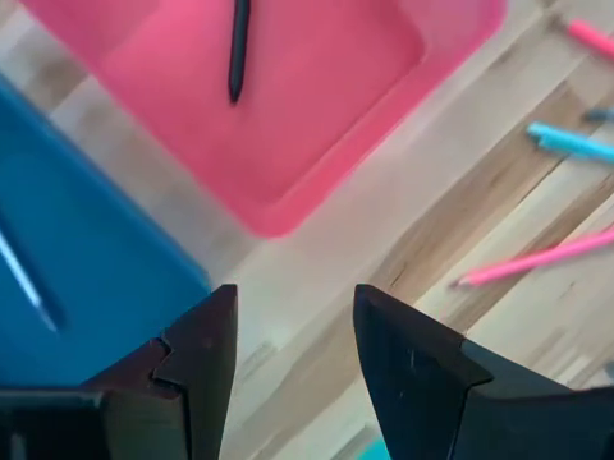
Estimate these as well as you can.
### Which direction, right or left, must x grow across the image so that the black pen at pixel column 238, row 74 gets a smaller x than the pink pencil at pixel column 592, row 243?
right

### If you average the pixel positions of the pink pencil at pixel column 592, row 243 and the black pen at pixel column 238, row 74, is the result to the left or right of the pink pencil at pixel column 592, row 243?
left

